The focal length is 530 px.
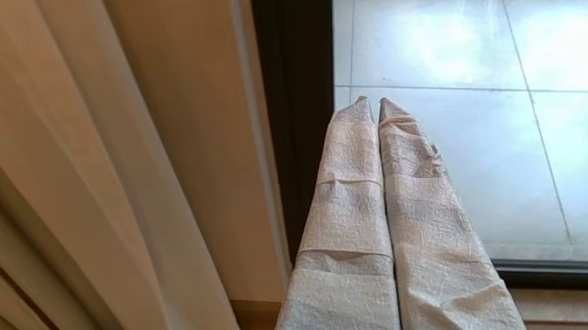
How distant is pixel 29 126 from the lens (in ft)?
1.990

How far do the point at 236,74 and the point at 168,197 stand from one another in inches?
8.44

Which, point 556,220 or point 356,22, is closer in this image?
point 556,220

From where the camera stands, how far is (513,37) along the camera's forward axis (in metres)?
1.709

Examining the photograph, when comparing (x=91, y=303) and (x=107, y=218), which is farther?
(x=91, y=303)

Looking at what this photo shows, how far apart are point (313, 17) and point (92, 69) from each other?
290 millimetres

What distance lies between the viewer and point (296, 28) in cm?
72.8

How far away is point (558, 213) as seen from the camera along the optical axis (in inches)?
51.42

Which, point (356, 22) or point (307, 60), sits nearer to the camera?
point (307, 60)

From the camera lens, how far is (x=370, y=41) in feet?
5.868

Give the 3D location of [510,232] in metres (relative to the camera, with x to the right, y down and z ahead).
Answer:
(0.544, 0.171, 1.299)

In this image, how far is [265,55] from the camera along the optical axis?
2.496 feet

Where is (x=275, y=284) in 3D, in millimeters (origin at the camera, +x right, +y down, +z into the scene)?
(-33, 250, 1116)

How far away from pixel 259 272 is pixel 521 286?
0.635 metres

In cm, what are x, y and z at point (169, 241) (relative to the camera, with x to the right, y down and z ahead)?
(-19.0, 12.2, 85.3)

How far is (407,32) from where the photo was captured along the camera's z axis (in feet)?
5.926

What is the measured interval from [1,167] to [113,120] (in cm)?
13.6

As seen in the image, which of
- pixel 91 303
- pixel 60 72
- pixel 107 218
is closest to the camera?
pixel 60 72

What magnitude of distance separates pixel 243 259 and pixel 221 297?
0.267ft

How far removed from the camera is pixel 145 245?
2.549ft

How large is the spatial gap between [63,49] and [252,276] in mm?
659

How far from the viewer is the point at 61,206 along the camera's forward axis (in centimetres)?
71.2

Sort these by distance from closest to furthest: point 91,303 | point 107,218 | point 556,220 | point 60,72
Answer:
1. point 60,72
2. point 107,218
3. point 91,303
4. point 556,220
